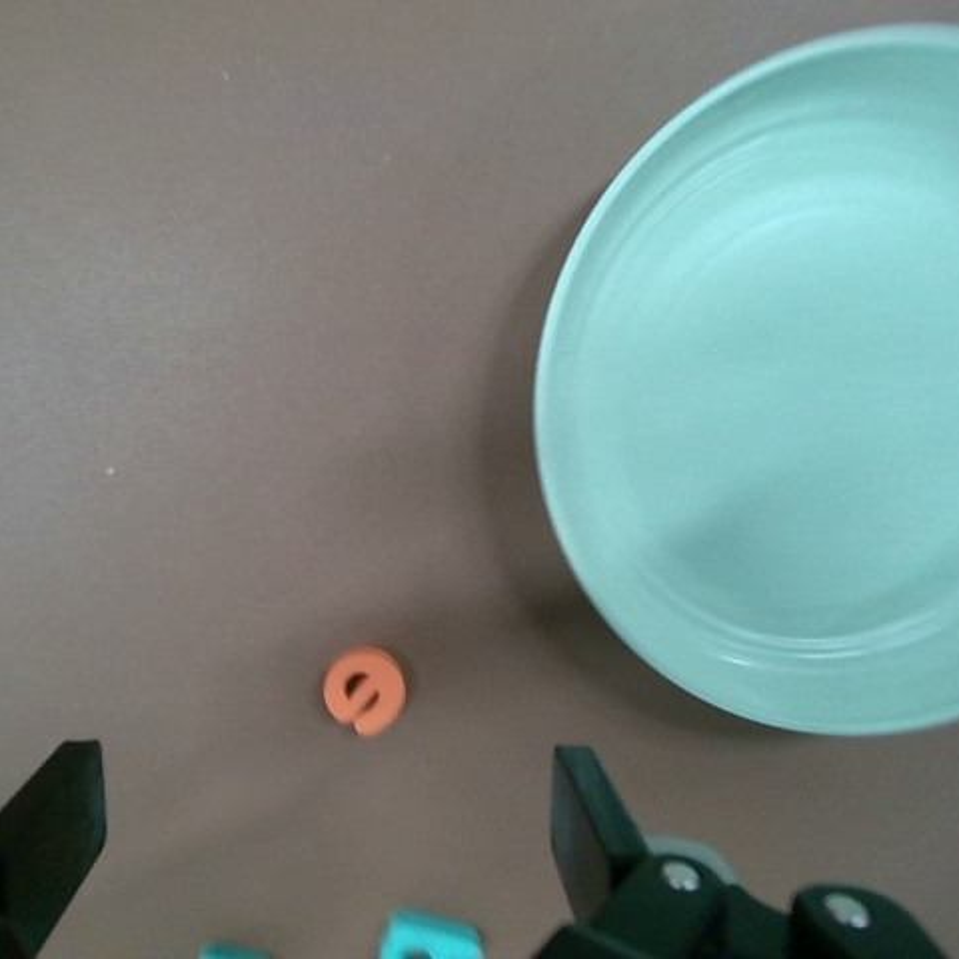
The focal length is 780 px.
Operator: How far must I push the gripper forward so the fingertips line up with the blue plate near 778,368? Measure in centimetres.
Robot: 8.5 cm
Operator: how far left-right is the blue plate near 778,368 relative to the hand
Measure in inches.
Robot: 5.3 in right
